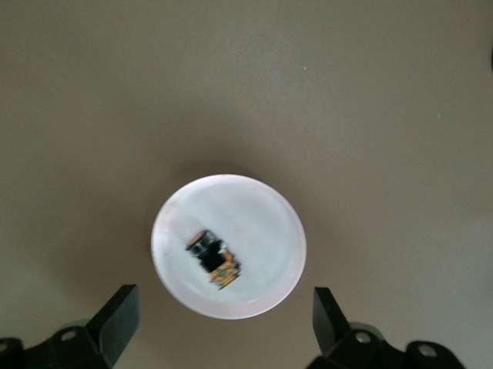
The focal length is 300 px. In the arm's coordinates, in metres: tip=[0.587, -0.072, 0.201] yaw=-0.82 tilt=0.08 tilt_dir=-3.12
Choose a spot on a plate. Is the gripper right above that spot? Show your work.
Plate: at (259, 226)
Spot straight below the gripper: (246, 206)
Offset right in the image ≈ 0.015 m
Offset up in the image ≈ -0.025 m
Image right, in the arm's axes = (cos(yaw), sin(yaw)) = (cos(-0.82), sin(-0.82)) = (0.682, -0.731)
Image up, in the arm's axes = (-sin(yaw), cos(yaw)) = (0.731, 0.682)
Move = offset right × image right + offset up × image up = 0.015 × (0.682, -0.731) + (-0.025) × (0.731, 0.682) = (-0.008, -0.028) m
Goal = tip + move = (0.587, -0.072) + (-0.008, -0.028) = (0.579, -0.100) m
Distance to move = √((-0.008)² + (-0.028)²) = 0.029 m
Lined up (within 0.02 m)? 0.029 ≥ 0.02, so no
